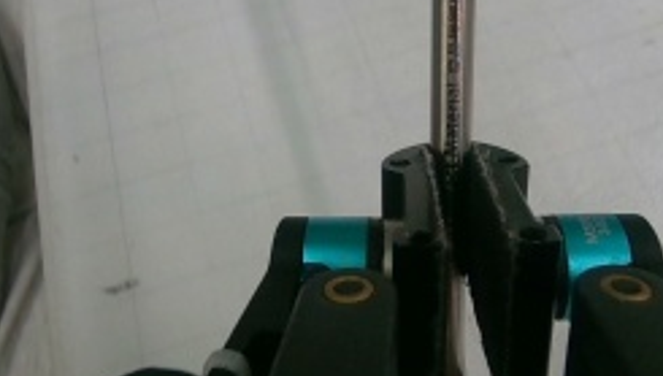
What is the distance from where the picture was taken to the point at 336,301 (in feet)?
0.223

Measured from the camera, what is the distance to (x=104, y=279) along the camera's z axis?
0.194 meters

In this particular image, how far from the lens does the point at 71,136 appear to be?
0.716 feet

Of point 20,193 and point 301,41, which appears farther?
point 20,193

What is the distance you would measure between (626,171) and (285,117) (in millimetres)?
119

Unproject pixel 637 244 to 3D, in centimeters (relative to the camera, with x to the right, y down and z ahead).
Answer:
(4.2, 0.8, 7.7)

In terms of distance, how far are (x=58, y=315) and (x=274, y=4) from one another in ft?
0.443

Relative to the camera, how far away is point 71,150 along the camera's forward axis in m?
0.216

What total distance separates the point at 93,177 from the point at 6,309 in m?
0.107

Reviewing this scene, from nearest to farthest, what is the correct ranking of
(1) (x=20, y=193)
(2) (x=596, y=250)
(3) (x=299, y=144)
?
(2) (x=596, y=250)
(3) (x=299, y=144)
(1) (x=20, y=193)

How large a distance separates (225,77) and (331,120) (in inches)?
1.75

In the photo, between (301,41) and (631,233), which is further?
(301,41)

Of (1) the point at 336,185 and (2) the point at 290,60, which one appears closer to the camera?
(1) the point at 336,185

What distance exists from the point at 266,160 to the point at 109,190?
0.054 metres

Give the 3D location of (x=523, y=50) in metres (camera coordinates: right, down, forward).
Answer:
(0.072, -0.052, 0.213)

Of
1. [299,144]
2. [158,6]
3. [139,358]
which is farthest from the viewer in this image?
[158,6]

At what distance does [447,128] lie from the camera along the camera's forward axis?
0.097 metres

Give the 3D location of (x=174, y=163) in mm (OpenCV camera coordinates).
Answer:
(-53, -9, 209)

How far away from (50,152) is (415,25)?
0.140 m

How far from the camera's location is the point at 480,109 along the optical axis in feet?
0.672

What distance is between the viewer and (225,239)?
0.195 metres

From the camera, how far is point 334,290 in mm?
70

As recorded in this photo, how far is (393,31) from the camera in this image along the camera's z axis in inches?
8.76
